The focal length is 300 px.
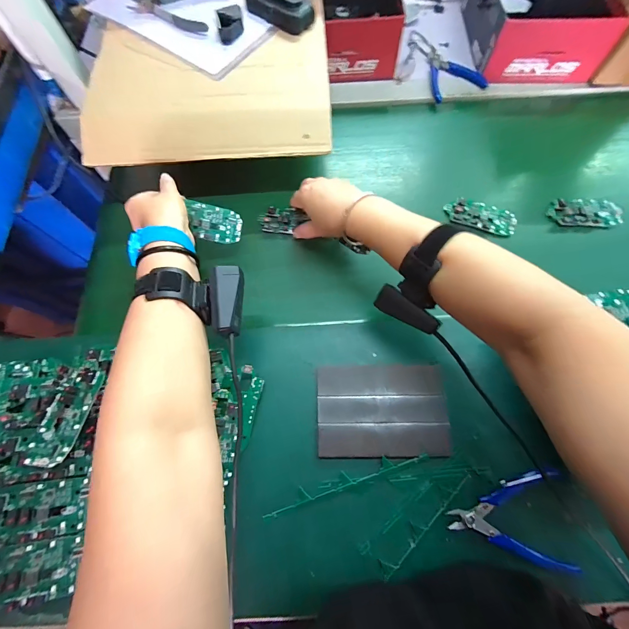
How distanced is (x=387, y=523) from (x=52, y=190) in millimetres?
762

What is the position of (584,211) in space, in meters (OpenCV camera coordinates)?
(0.397, -0.151, 0.448)

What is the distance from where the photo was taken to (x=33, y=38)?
1.412 feet

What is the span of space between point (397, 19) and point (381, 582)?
751 millimetres

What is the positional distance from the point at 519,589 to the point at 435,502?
91 millimetres

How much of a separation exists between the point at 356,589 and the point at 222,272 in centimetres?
34.1

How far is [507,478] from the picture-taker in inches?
12.71

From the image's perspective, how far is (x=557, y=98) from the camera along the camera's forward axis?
1.751 feet

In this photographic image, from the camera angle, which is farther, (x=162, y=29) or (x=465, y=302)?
(x=162, y=29)

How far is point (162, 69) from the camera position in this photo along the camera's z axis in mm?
424

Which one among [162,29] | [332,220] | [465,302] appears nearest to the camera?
[465,302]

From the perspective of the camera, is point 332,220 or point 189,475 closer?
point 189,475

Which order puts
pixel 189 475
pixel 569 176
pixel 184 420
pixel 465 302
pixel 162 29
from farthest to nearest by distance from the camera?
pixel 569 176
pixel 162 29
pixel 465 302
pixel 184 420
pixel 189 475

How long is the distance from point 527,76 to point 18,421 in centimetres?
85.3

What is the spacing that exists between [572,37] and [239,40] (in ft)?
1.65

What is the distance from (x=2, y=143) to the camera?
17.07 inches

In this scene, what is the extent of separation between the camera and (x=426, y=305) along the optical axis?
315 millimetres

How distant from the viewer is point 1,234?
16.92 inches

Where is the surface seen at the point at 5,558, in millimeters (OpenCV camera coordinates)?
(-260, 205, 256)

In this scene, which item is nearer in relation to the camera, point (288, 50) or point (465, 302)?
point (465, 302)

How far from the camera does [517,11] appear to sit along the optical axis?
50.9 cm

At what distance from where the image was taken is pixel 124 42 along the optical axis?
44.1 centimetres

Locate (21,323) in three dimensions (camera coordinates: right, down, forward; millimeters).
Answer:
(-1185, 38, 1235)
